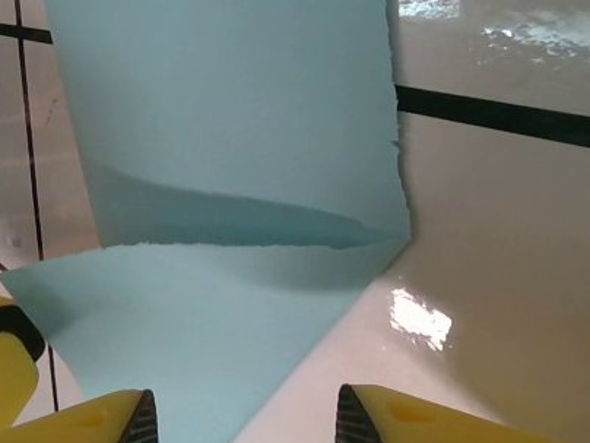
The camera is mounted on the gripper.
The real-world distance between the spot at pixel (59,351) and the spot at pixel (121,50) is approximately 82mm.
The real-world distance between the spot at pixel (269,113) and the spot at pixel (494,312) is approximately 55mm.
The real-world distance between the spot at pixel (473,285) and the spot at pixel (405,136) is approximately 26mm.
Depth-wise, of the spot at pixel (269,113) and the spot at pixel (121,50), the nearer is the spot at pixel (269,113).
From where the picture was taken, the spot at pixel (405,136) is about 96mm away.
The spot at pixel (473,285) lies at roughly 95mm from the camera.
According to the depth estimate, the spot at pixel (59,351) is 152mm from the camera.
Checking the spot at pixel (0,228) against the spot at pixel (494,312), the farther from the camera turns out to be the spot at pixel (0,228).
